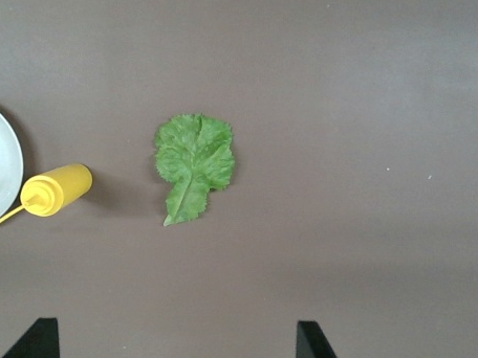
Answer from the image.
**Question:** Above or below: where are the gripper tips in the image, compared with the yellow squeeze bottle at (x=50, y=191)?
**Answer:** Below.

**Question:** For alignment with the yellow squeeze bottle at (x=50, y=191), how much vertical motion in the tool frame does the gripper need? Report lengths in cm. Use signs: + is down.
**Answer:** -1.8

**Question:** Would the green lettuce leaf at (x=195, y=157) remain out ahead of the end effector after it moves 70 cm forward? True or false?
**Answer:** False.

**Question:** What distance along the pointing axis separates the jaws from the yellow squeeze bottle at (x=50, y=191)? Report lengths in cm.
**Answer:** 28.8

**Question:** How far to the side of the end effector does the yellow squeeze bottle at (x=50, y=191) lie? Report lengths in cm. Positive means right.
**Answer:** -16.0

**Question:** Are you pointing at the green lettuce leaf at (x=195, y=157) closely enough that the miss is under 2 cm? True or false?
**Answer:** False.

